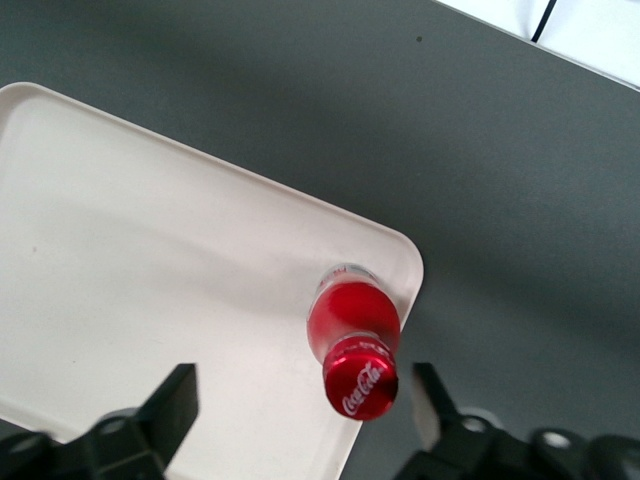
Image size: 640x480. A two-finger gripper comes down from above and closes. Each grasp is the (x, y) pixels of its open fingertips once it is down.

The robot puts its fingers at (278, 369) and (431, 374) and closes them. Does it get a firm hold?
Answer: Yes

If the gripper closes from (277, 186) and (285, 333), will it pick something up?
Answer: No

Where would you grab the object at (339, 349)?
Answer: [[300, 361], [410, 353]]

